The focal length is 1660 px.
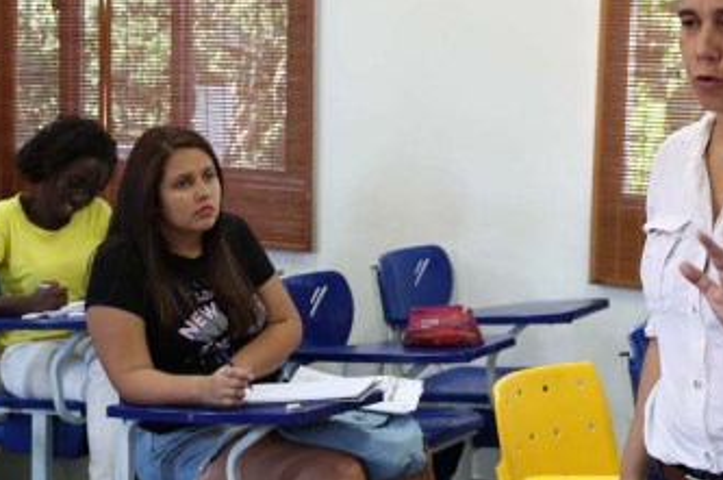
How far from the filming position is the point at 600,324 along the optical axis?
17.7 ft

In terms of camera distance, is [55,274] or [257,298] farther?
[55,274]

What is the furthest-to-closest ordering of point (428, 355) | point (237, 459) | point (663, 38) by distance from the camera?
point (663, 38) → point (428, 355) → point (237, 459)

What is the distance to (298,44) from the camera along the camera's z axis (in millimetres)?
5772

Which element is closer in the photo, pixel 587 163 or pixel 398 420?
pixel 398 420

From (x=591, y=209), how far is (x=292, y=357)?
143cm

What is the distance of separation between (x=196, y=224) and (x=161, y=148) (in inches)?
7.5

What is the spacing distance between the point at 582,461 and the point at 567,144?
228 centimetres

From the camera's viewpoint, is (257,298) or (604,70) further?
(604,70)

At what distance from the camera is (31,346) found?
478cm

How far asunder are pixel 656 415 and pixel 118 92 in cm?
435

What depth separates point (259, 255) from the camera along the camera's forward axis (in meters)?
4.04

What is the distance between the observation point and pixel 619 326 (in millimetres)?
5355

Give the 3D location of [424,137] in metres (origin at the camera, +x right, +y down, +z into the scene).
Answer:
(0.21, -0.34, 5.63)

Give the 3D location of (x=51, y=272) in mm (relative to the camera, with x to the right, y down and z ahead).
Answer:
(-934, 97, 4973)

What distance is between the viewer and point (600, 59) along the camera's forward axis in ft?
17.3

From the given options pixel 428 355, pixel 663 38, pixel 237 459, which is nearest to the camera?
pixel 237 459

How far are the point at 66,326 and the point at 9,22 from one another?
94.3 inches

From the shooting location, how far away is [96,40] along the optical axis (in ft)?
20.6

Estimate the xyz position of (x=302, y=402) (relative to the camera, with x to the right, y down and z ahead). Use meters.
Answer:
(-0.12, 0.33, 3.41)

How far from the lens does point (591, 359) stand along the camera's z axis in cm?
540

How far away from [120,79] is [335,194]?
1.01 meters

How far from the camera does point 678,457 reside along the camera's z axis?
6.86 ft
